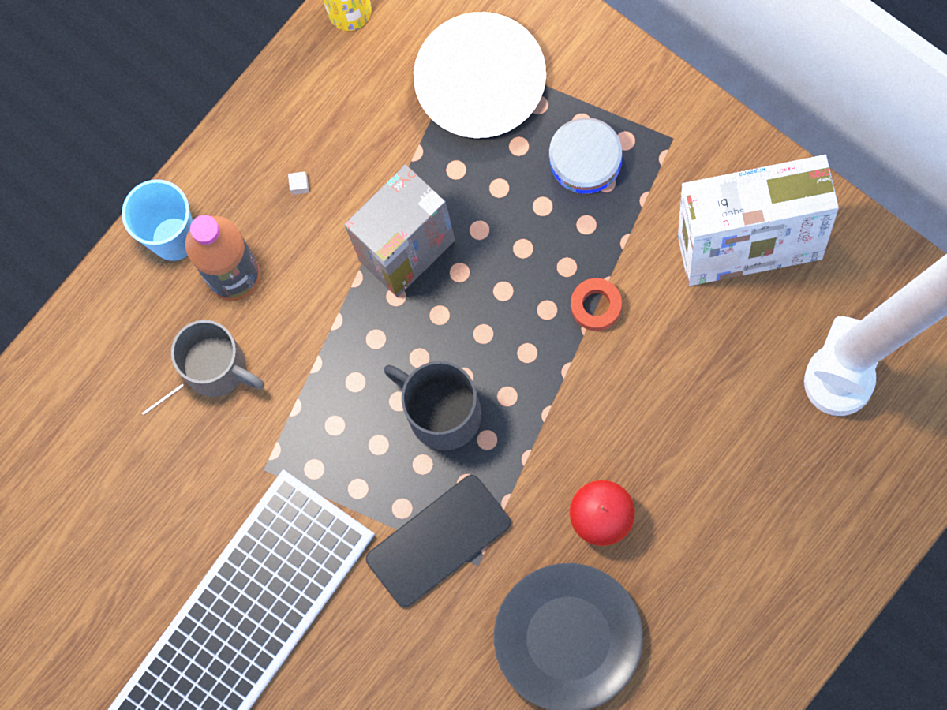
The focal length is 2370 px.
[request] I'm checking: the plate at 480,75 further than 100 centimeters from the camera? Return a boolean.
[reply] true
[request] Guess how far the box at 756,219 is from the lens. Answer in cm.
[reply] 255 centimeters
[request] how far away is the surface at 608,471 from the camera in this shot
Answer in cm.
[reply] 272 centimeters
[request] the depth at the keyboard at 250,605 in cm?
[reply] 269 centimeters
